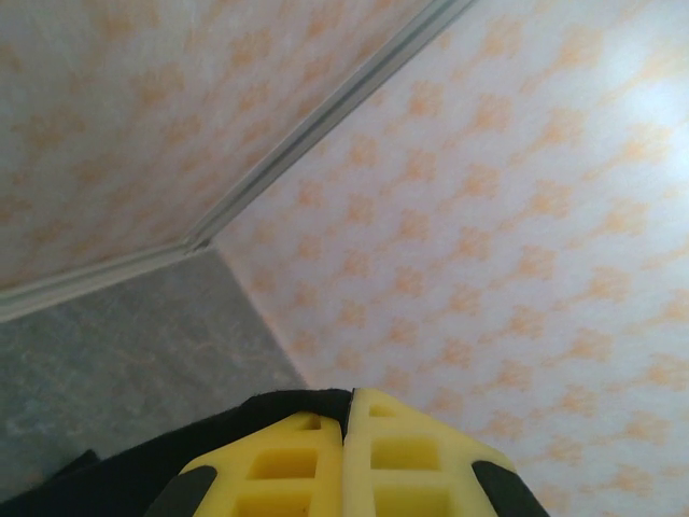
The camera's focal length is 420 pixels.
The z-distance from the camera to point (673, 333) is 0.56 m.
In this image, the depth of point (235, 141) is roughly 0.58 m.
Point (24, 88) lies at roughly 0.29 m from the camera.
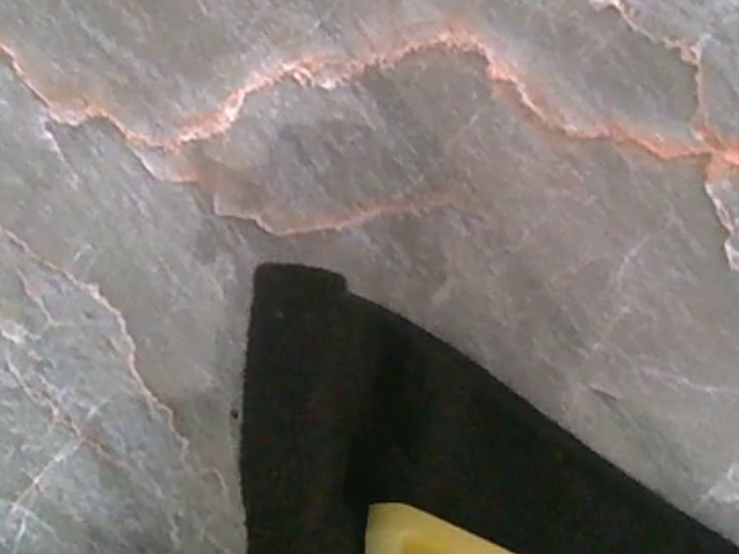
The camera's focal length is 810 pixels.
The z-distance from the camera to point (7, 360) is 0.09 m.
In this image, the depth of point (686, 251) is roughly 0.10 m.
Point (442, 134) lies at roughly 0.10 m from the camera.
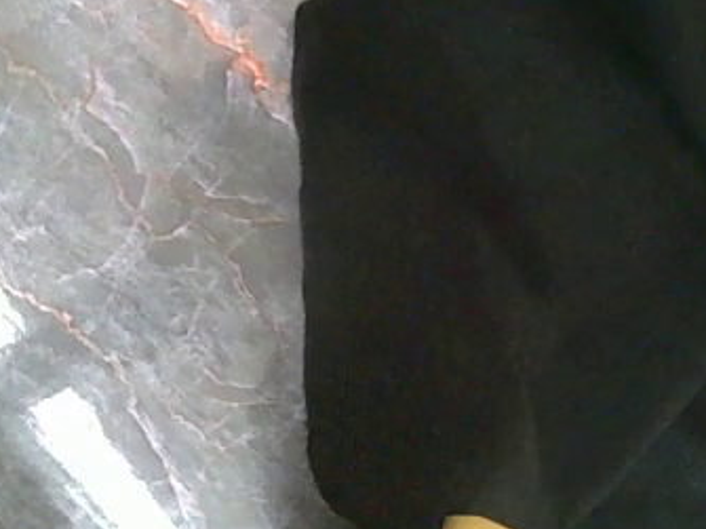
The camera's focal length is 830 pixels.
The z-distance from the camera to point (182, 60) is 0.19 m.
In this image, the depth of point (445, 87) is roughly 0.19 m.
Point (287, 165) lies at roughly 0.19 m from the camera.
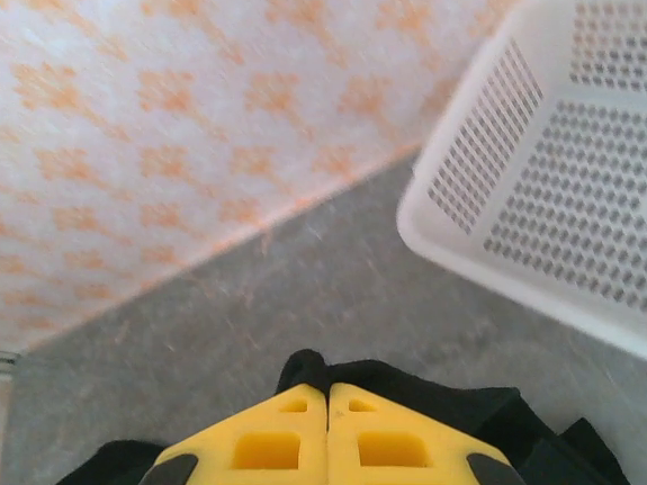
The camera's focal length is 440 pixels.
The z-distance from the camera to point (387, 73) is 0.42 m.
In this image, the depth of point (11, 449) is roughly 0.69 m.
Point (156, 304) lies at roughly 0.64 m from the camera.
